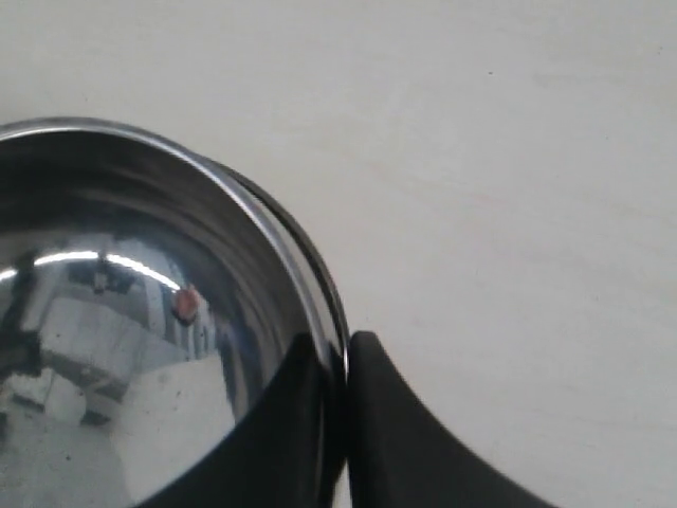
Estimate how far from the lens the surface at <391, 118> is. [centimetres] 21.0 cm
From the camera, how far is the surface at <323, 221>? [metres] 0.206 m
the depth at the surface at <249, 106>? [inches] 8.4 in
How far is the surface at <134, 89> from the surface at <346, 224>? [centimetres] 10.4 cm
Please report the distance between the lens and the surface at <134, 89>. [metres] 0.217 m
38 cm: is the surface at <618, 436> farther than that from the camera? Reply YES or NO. NO
